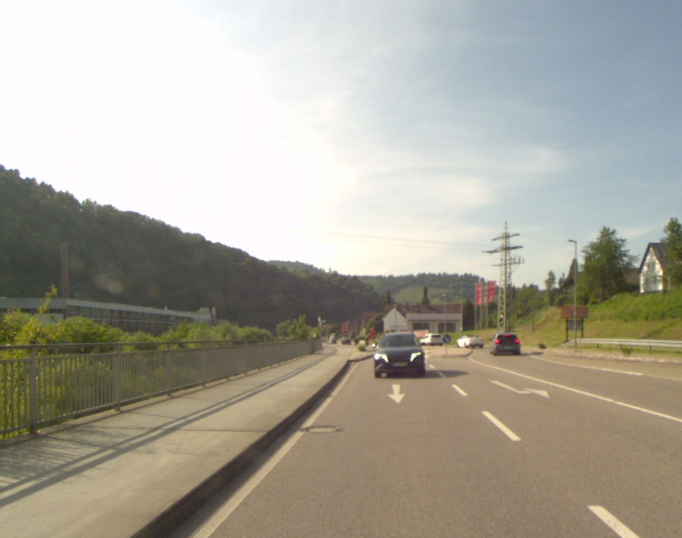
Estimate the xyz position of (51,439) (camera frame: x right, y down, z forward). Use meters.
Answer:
(-4.07, 2.46, 8.30)

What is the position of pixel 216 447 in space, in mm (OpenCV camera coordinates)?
(-1653, 2445, 7684)

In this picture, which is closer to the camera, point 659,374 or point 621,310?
point 659,374

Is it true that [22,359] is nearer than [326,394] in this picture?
Yes

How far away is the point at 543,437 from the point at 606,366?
16.5m

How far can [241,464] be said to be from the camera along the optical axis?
6.75 m

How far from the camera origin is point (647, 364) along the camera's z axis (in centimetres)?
2272

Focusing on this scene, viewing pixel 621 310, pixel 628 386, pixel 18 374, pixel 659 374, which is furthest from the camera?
pixel 621 310

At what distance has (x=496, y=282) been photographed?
254ft

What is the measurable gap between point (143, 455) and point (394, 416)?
535 cm

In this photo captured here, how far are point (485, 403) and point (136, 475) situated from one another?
28.1 ft

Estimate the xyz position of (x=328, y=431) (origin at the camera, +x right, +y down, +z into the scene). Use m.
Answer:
(-0.17, 2.88, 9.84)

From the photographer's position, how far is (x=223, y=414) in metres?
10.9

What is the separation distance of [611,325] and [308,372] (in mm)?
64972

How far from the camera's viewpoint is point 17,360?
24.9 ft

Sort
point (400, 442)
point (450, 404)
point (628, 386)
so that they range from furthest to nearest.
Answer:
point (628, 386) → point (450, 404) → point (400, 442)

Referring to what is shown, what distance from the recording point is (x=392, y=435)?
9.16 meters

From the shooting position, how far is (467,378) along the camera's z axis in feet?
62.6

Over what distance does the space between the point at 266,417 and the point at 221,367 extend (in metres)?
6.55

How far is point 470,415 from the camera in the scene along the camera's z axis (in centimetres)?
1085

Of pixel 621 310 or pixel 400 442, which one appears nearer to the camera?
pixel 400 442

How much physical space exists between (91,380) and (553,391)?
36.0 ft

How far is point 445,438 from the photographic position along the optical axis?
8.69m
